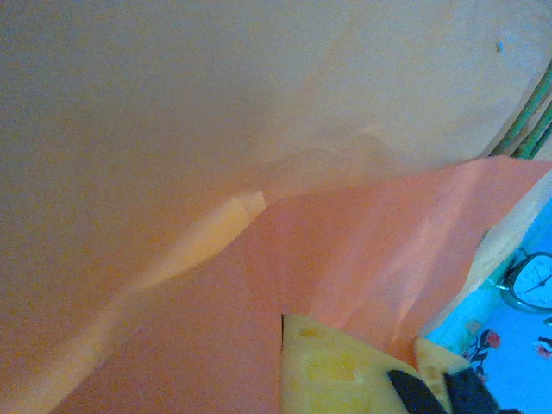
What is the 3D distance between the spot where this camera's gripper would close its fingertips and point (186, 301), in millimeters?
37

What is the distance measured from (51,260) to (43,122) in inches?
1.35

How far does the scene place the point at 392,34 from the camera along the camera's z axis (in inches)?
4.91

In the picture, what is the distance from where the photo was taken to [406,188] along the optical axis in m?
0.189

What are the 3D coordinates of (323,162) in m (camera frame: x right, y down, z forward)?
(0.019, -0.018, 0.137)

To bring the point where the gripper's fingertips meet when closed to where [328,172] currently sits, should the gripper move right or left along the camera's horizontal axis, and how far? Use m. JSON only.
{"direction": "right", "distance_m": 0.021}

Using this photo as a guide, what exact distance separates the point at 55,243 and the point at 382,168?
140 mm

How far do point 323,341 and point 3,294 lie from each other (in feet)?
0.249

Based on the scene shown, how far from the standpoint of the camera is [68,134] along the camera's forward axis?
73 millimetres

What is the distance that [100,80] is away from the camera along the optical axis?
0.239 ft

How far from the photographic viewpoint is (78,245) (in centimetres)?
8.6

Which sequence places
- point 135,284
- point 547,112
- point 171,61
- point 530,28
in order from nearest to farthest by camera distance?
point 171,61 → point 135,284 → point 530,28 → point 547,112

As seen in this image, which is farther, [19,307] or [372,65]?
[372,65]

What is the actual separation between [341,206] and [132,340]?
0.326 ft

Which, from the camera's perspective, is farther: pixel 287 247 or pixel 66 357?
pixel 287 247

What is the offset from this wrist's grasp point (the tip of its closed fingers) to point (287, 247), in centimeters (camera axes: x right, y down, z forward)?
(0.4, -1.3, 4.3)

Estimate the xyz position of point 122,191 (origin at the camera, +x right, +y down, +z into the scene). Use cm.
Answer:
(-3.9, -0.4, 8.6)

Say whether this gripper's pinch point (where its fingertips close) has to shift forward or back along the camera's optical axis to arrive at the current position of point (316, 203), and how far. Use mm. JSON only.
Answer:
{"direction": "forward", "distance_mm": 50}

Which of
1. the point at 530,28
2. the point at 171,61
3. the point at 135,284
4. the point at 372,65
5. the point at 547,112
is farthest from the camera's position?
the point at 547,112

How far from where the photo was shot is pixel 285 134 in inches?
4.51

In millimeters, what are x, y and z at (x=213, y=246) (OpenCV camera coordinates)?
(-21, 14, 116)

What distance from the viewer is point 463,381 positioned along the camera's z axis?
24.8cm

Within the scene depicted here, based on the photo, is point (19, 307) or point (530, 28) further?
point (530, 28)

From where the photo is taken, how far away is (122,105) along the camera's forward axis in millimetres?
78

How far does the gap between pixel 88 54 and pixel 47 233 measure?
0.042 meters

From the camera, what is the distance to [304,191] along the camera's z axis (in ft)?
0.452

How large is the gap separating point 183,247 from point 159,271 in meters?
0.010
